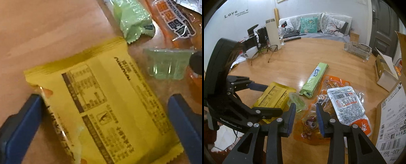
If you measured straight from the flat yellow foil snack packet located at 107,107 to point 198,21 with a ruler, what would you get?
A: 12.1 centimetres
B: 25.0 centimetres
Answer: A
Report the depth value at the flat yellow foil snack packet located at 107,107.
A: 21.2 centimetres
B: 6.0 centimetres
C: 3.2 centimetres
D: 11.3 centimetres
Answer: D
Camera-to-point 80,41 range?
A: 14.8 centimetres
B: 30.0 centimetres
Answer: A
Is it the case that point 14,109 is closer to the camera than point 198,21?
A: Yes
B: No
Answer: A
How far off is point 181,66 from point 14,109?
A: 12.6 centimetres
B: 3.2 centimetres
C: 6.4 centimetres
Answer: A
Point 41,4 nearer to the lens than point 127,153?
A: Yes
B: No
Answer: B
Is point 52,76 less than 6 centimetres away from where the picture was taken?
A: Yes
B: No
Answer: B
